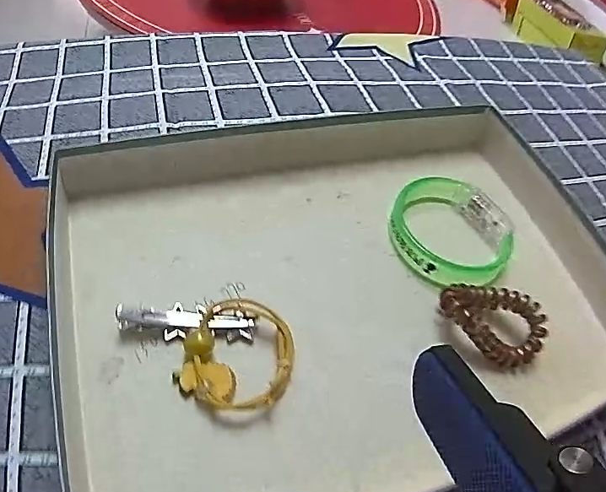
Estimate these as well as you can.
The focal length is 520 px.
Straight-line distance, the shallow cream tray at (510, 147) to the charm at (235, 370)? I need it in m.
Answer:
~0.237 metres
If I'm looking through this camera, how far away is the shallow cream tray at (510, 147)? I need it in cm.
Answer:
~33.4 centimetres
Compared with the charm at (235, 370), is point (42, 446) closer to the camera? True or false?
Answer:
true
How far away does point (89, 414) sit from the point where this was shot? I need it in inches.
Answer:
~7.8 inches
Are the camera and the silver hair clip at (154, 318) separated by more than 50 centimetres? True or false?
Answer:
false
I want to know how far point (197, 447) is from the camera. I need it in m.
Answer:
~0.199 metres
